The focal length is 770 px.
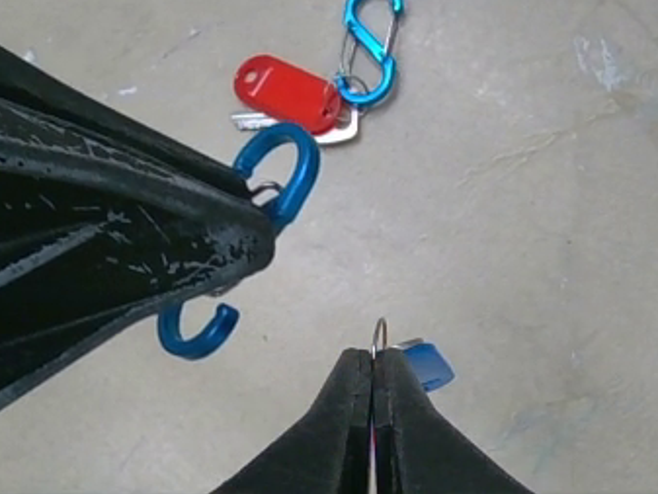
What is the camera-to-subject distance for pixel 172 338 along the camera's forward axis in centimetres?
15.4

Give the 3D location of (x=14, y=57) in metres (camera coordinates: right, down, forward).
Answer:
(-0.048, -0.029, 0.121)

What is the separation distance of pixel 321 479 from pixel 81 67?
29.4 centimetres

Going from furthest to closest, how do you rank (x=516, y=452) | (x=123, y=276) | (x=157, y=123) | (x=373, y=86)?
(x=157, y=123)
(x=373, y=86)
(x=516, y=452)
(x=123, y=276)

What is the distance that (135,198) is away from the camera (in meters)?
0.12

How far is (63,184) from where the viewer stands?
4.50 inches

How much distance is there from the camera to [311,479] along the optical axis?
83 mm

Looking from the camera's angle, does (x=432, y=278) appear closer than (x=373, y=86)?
Yes

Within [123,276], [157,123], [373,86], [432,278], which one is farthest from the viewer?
[157,123]

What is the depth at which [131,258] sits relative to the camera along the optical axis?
0.13m

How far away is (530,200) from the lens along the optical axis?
27.3 centimetres

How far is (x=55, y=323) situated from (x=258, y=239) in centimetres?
3.7

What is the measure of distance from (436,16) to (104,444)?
0.21m

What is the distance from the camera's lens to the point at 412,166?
0.943 ft

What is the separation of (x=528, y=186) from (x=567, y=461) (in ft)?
0.32

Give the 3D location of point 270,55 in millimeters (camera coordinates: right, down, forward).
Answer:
(-23, -77, 314)

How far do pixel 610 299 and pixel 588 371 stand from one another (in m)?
0.03

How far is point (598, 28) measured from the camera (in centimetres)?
28.0

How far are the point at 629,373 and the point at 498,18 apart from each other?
14.0 centimetres

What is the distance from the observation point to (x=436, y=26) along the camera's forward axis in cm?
29.7

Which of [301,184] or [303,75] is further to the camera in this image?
[303,75]

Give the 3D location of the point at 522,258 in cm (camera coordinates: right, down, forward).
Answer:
(6.9, 0.4, 26.9)

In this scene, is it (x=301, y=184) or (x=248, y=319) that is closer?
(x=301, y=184)
